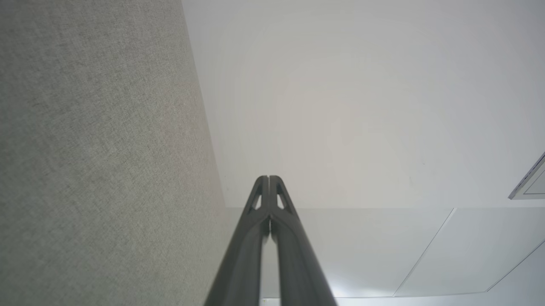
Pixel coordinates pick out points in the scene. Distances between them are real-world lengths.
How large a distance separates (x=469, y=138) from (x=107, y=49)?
710 millimetres

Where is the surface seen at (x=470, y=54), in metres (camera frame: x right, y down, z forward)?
(0.418, -0.191, 0.411)

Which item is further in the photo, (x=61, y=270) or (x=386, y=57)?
(x=386, y=57)

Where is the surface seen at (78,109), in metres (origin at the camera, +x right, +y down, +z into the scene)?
(-0.128, -0.025, 0.137)

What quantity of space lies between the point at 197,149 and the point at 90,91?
0.644 feet

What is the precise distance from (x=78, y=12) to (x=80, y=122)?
0.076 metres

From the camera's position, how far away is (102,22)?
0.156m

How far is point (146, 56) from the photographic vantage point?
0.210 metres

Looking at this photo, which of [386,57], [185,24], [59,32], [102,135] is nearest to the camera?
[59,32]

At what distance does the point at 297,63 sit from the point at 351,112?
164mm

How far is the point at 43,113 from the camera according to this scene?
11.5cm

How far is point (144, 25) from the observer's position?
20.9 centimetres

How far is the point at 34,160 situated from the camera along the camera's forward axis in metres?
0.111

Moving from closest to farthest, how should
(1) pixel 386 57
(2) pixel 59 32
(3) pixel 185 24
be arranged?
(2) pixel 59 32 → (3) pixel 185 24 → (1) pixel 386 57

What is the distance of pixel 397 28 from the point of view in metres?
0.391

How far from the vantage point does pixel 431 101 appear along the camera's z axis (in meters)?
0.452

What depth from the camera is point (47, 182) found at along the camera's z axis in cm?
11.7

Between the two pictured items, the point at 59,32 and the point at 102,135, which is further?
the point at 102,135

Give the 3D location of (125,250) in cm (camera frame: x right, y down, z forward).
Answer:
(-12.3, 9.0, 17.6)

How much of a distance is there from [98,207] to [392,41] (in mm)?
508

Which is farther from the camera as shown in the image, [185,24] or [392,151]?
[392,151]

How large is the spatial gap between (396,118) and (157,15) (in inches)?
19.18

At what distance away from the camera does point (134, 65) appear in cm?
19.1
